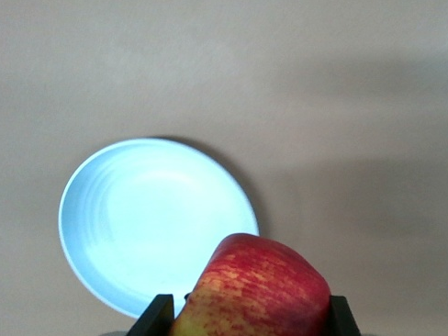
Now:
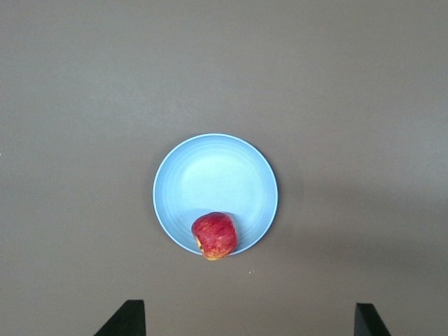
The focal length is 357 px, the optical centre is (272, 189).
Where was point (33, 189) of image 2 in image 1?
out of view
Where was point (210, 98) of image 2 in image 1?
[111, 77]
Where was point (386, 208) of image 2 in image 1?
out of view
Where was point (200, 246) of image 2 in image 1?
hidden
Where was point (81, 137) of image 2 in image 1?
out of view
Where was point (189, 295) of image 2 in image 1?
out of view
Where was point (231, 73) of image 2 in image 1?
[133, 24]
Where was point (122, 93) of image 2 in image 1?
out of view
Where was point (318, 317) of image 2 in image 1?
out of view
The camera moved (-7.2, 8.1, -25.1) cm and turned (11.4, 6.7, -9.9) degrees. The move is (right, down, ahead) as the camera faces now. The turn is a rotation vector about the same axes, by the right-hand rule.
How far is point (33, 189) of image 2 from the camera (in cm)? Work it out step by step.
Same point in image 1: out of view, so can't triangulate
Estimated depth ~ 59.0 cm
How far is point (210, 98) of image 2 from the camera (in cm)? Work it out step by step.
Same point in image 1: (111, 77)
Lens distortion: small
Without the rotation = (111, 77) rotated by (-11.4, -6.7, 9.9) degrees = (84, 118)
Disparity in x = 84 - 210 = -126 px
Pixels from centre = 84 - 272 = -188 px
Depth = (focal length * move right - pixels from centre * move ahead) / disparity = (357 * (-7.2) - (-188) * (-25.1)) / (-126) = (-2570.4 - 4718.8) / (-126) = -7289.2 / (-126) = 57.9 cm
